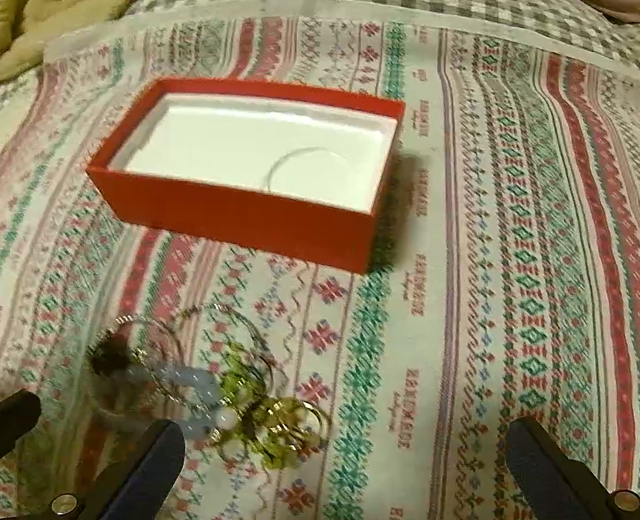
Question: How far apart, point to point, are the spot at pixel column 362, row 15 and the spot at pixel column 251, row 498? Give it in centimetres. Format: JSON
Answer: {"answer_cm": 40}

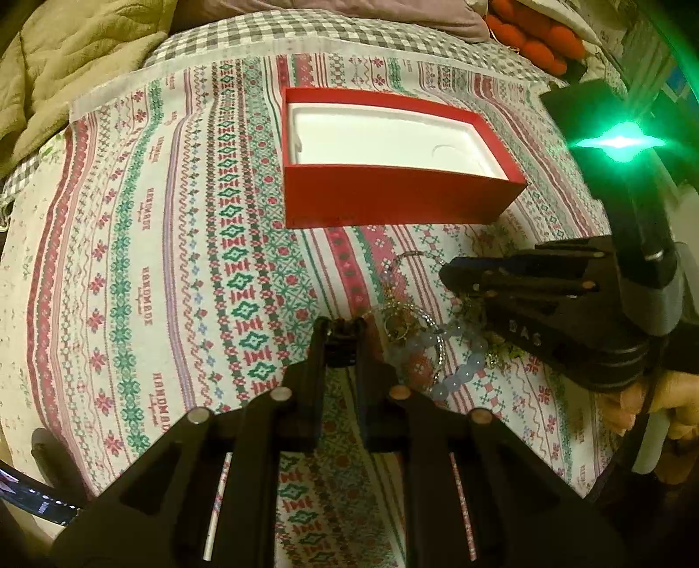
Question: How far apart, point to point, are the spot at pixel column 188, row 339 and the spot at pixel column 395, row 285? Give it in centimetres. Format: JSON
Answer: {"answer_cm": 13}

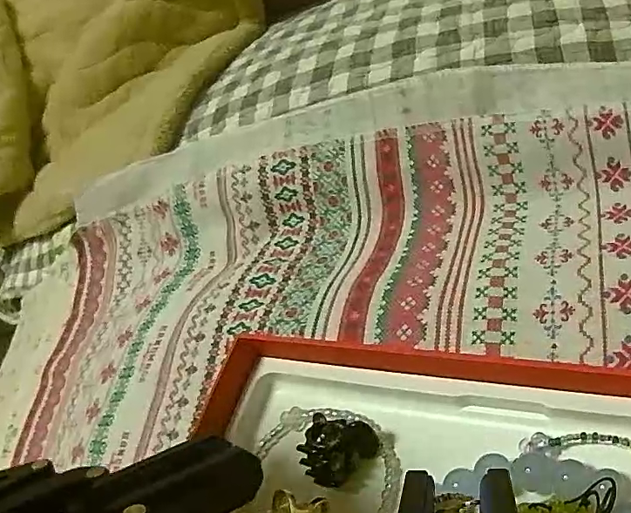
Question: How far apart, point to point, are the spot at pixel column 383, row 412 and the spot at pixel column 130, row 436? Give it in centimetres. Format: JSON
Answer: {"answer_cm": 17}

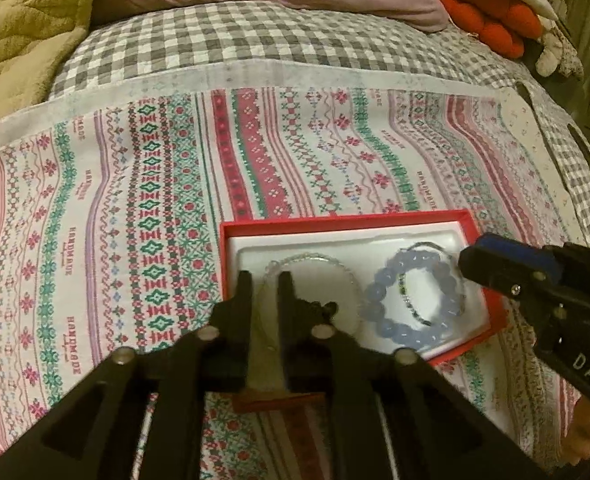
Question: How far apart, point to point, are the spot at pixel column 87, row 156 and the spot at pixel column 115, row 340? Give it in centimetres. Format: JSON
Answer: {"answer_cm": 17}

